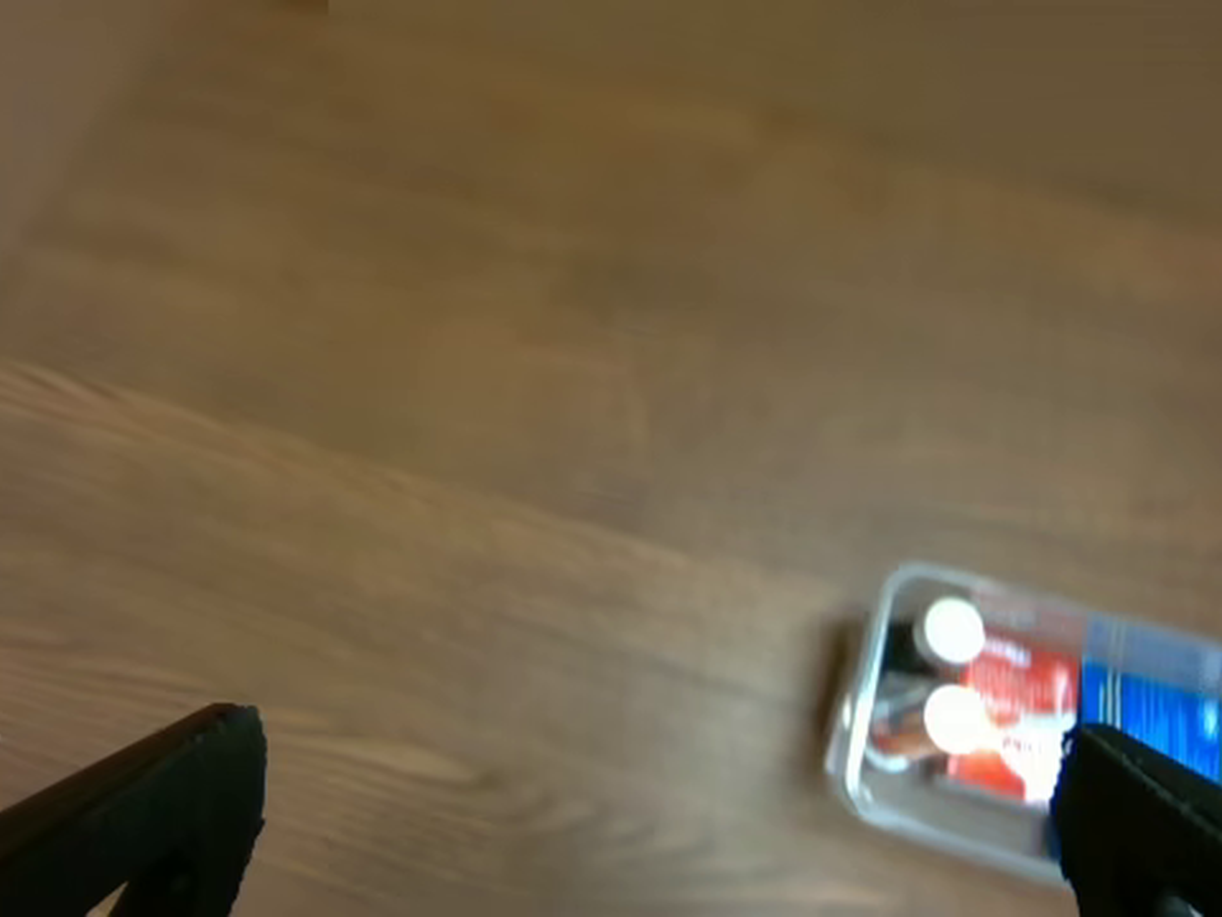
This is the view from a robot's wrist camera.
What's the actual width across the white cap near column 950, row 635 in cm?
approximately 3.0 centimetres
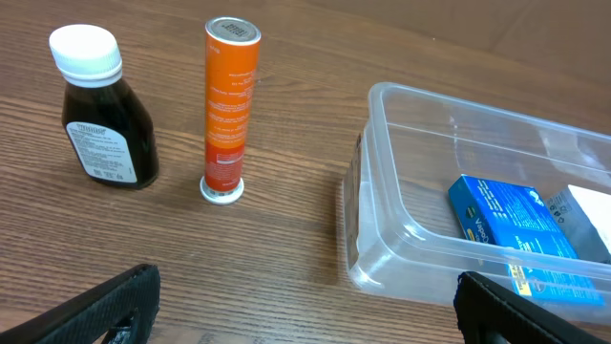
What's the actual width across the dark brown bottle in cm?
approximately 4.5 centimetres
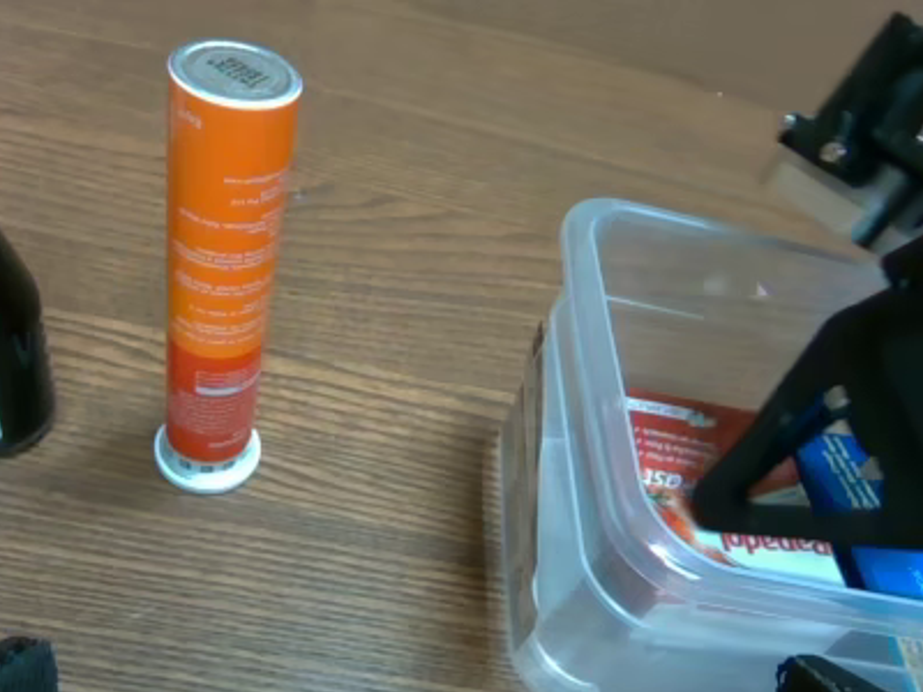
What's the actual width across the orange tube in cm?
approximately 2.5 centimetres
